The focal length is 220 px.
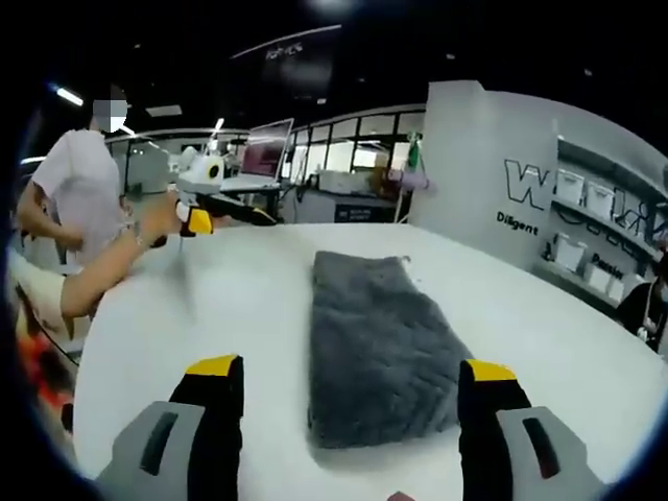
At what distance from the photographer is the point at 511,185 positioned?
6.031 feet

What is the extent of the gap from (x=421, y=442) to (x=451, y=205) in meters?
2.691

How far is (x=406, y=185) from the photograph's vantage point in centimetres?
223.3

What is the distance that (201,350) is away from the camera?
0.181 m

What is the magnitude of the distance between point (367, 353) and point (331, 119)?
5605mm

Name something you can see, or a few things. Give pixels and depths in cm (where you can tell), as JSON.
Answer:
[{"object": "white shirt", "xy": [69, 188]}, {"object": "table", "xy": [188, 313], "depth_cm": 22.6}]

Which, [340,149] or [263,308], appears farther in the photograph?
[340,149]

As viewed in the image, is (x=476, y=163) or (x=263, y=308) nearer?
(x=263, y=308)

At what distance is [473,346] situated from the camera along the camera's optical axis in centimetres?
25.3

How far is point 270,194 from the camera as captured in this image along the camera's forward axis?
0.825m

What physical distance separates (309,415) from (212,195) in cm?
37.3

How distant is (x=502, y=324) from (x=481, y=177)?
2421 mm

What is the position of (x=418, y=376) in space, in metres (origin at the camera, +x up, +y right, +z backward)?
(-0.106, 0.066, -0.178)

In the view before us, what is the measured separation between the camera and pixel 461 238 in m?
2.387

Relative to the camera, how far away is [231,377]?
0.075 m

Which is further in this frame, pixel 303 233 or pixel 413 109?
pixel 413 109

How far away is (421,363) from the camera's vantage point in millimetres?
193

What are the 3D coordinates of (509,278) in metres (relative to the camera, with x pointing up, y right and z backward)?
(-0.054, 0.514, -0.561)
